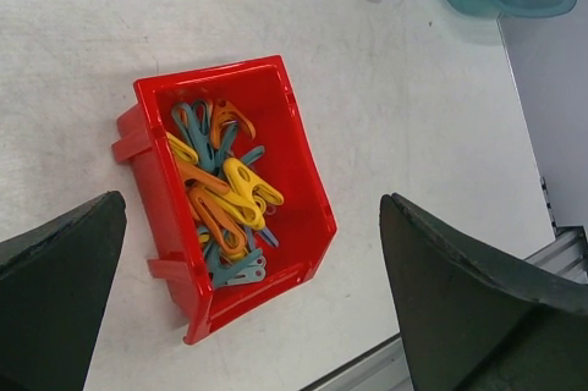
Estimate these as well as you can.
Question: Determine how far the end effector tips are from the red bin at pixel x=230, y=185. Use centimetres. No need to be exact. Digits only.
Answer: 22

